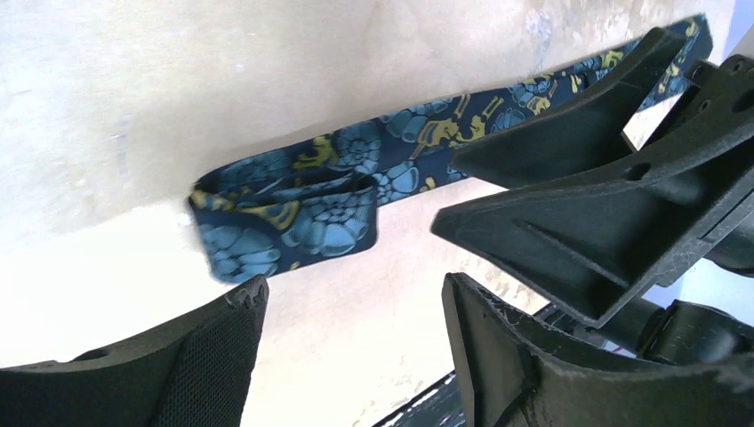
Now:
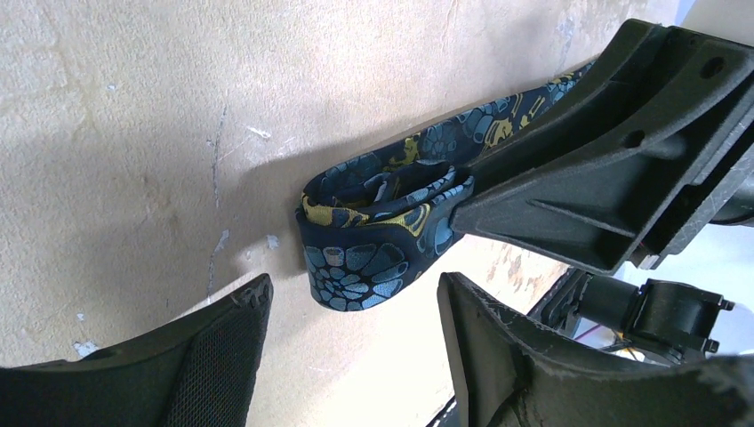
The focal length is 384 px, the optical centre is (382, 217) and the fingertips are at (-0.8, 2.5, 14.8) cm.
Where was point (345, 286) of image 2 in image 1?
[220, 260]
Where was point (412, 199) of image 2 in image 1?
[278, 195]
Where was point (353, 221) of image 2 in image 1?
[220, 207]
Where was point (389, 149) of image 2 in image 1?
[299, 146]
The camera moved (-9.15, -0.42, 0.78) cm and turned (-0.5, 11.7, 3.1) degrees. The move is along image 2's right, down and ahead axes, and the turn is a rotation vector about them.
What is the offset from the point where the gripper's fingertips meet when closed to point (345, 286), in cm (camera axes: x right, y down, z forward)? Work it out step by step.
Match in image 1: (220, 260)
Lens distortion: small
Corrected for the turn = (220, 260) rotated by (0.5, -11.7, -3.1) degrees = (121, 273)
Shift in x = 121 - 345 = -224 px
Pixels from centre = 121 - 382 = -261 px
Depth = (focal length · move right - pixels from centre · move ahead) / shift = (384 · (-9.15) - (-261) · 0.78) / (-224) = (-3513.6 - (-203.58)) / (-224) = -3310.02 / (-224) = 14.8 cm
Right of the camera = (x - centre x) · depth / focal length = (345 - 382) · 14.8 / 384 = -1.4 cm
Down from the camera = (y - centre y) · depth / focal length = (286 - 217) · 14.8 / 384 = 2.7 cm
From the fingertips = (right, down, depth) - fingertips = (-1.4, 2.7, 14.8) - (-0.8, 2.5, 14.8) = (-0.6, 0.2, 0.0) cm
Between the fingers? yes
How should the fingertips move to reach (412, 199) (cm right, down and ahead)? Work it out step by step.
Match in image 1: (278, 195)
Lens distortion: small
Corrected for the turn = (278, 195) rotated by (0.5, -11.7, -3.1) degrees = (186, 198)
Shift in x = 186 - 412 = -226 px
Pixels from centre = 186 - 382 = -196 px
Depth = (focal length · move right - pixels from centre · move ahead) / shift = (384 · (-9.15) - (-196) · 0.78) / (-226) = (-3513.6 - (-152.88)) / (-226) = -3360.72 / (-226) = 14.9 cm
Right of the camera = (x - centre x) · depth / focal length = (412 - 382) · 14.9 / 384 = 1.2 cm
Down from the camera = (y - centre y) · depth / focal length = (199 - 217) · 14.9 / 384 = -0.7 cm
From the fingertips = (right, down, depth) - fingertips = (1.2, -0.7, 14.9) - (-0.8, 2.5, 14.8) = (2.0, -3.2, 0.1) cm
Between the fingers? no
